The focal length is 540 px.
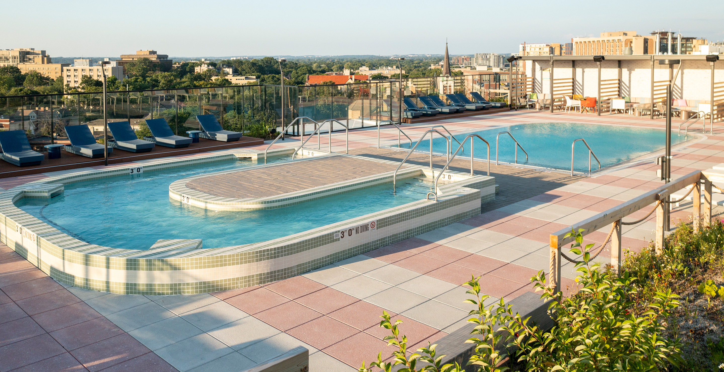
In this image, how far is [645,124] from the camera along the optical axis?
63.1ft

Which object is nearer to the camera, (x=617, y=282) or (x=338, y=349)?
(x=617, y=282)

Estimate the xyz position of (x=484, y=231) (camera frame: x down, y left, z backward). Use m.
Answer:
(0.63, -1.68, -7.39)

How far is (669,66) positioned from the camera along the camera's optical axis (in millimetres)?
19203

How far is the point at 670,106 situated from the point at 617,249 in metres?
3.04

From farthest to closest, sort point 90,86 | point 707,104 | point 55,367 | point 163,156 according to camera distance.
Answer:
1. point 90,86
2. point 707,104
3. point 163,156
4. point 55,367

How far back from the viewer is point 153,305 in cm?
523

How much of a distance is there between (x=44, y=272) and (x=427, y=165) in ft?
24.8

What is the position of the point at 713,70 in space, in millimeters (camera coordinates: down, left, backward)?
(-4079, -12398, -19141)

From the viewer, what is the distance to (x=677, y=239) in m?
6.15

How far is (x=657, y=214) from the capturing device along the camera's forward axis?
6.05m

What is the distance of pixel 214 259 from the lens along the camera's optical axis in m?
5.52

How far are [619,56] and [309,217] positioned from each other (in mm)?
19588

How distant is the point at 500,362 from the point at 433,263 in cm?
284

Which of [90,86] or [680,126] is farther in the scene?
[90,86]

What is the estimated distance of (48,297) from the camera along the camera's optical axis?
5.41 metres

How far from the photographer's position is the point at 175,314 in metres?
5.01

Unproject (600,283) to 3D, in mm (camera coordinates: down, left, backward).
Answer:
(561, -1378, -3129)

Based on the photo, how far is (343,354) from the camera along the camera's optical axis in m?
4.21

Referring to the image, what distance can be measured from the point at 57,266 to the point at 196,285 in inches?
66.0

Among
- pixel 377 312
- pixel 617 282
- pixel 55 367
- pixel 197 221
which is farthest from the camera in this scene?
pixel 197 221

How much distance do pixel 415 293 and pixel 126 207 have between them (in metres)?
5.54

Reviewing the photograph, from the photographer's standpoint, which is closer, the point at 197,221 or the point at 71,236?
the point at 71,236
